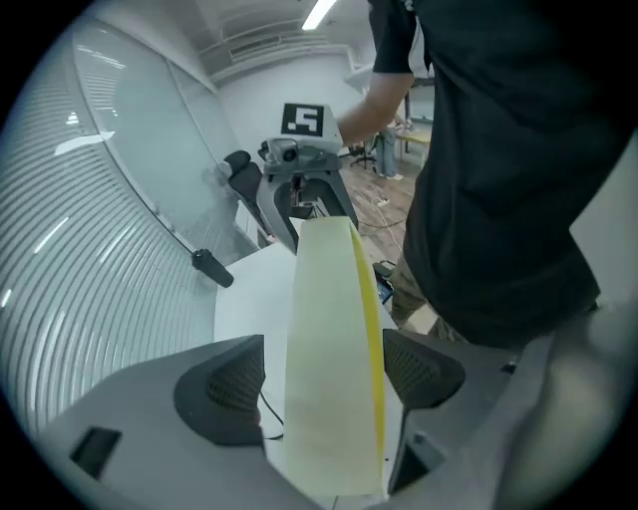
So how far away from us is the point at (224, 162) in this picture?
42.5 in.
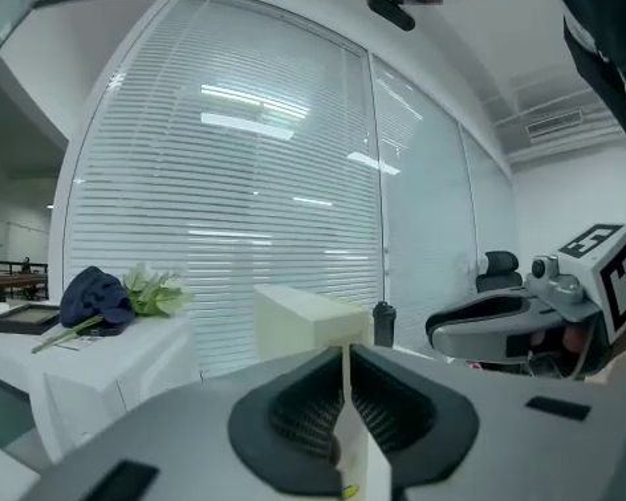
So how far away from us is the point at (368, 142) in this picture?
32.3 in.
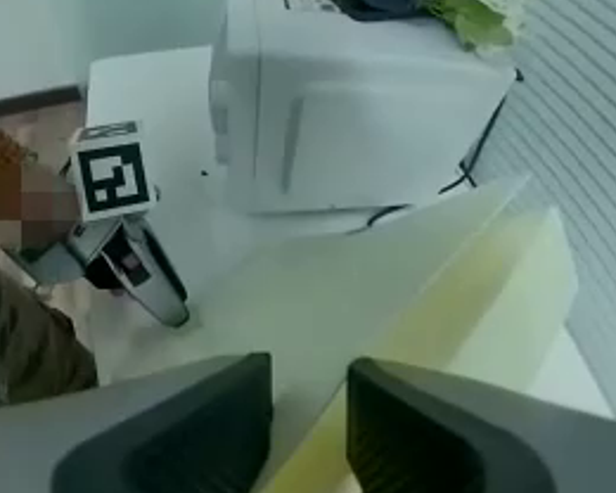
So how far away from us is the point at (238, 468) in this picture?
4.0 in.
